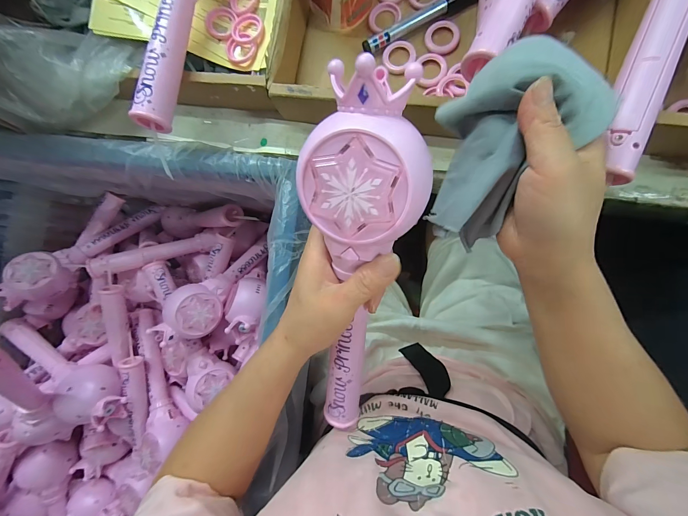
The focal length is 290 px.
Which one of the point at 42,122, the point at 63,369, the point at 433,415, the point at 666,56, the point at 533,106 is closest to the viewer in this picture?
the point at 533,106

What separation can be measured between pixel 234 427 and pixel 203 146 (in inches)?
11.98

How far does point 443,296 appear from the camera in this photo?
46.9 cm

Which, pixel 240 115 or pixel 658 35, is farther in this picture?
pixel 240 115

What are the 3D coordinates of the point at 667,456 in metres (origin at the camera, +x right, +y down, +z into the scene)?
(0.231, 0.141, 0.206)

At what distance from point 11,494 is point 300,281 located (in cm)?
78.9

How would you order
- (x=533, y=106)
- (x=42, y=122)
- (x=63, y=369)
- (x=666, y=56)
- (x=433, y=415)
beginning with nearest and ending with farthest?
(x=533, y=106) < (x=666, y=56) < (x=433, y=415) < (x=42, y=122) < (x=63, y=369)

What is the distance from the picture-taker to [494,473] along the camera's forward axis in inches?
8.31

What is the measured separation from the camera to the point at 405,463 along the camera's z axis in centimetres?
25.2

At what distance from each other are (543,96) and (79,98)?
45.0 cm

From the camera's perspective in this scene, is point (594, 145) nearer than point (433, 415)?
Yes

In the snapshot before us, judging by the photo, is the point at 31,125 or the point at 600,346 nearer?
the point at 600,346

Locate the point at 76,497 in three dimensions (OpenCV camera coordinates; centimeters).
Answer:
(-51.4, 46.0, 55.6)

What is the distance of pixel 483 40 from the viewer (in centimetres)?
24.9

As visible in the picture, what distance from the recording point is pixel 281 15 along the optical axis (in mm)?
307

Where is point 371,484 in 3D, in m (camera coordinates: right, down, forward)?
(0.022, 0.180, 0.230)

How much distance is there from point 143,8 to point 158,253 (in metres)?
0.357

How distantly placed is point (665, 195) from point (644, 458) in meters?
0.244

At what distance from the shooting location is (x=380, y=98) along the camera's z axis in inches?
6.20

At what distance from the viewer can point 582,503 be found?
194 mm

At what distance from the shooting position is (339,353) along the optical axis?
0.841ft

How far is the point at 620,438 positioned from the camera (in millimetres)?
226

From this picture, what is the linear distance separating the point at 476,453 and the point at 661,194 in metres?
0.309
